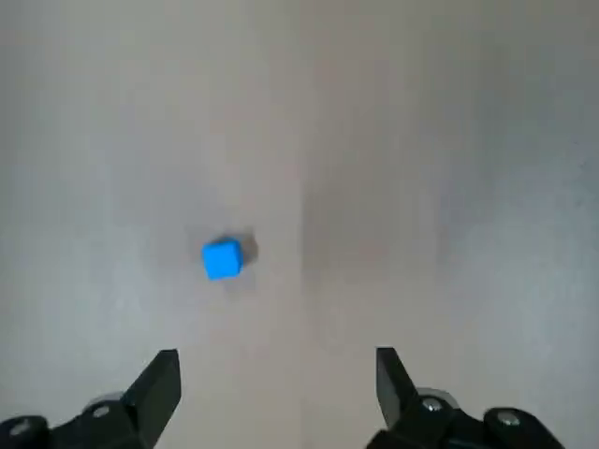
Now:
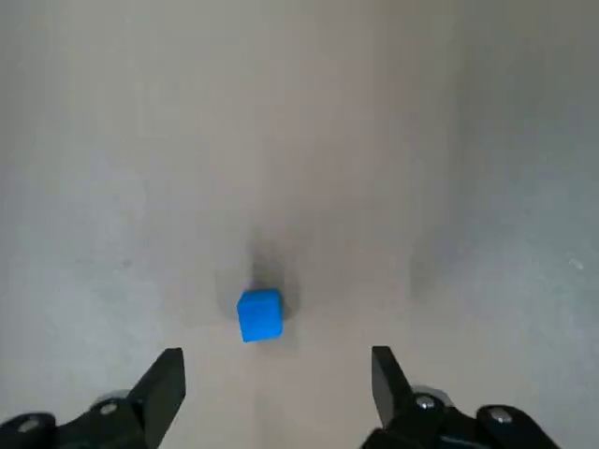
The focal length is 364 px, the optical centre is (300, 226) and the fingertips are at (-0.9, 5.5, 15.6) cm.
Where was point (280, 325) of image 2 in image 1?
[238, 268]
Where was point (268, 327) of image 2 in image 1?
[226, 266]
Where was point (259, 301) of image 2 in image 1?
[220, 251]
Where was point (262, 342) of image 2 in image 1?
[225, 280]
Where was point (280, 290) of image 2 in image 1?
[240, 241]
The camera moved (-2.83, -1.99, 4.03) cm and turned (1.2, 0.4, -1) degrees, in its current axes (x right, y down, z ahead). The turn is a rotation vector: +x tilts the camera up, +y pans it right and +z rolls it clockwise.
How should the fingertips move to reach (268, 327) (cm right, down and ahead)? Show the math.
Match in image 1: (226, 266)
Lens distortion: small
Corrected for the turn = (226, 266) rotated by (-1.2, -0.4, 1) degrees = (222, 272)
Shift in y = 272 - 327 = -55 px
Pixels from centre = 272 - 226 = 46 px
Depth = (focal length * move down - pixels from centre * move ahead) / shift = (364 * (-1.99) - 46 * 4.03) / (-55) = (-724.36 - 185.38) / (-55) = -909.74 / (-55) = 16.5 cm
Right of the camera = (x - centre x) * depth / focal length = (268 - 300) * 16.5 / 364 = -1.5 cm
Down from the camera = (y - centre y) * depth / focal length = (327 - 226) * 16.5 / 364 = 4.6 cm
From the fingertips = (right, down, depth) - fingertips = (-1.5, 4.6, 16.5) - (-0.9, 5.5, 15.6) = (-0.6, -0.9, 0.9) cm
Would the fingertips close on that exact spot? maybe
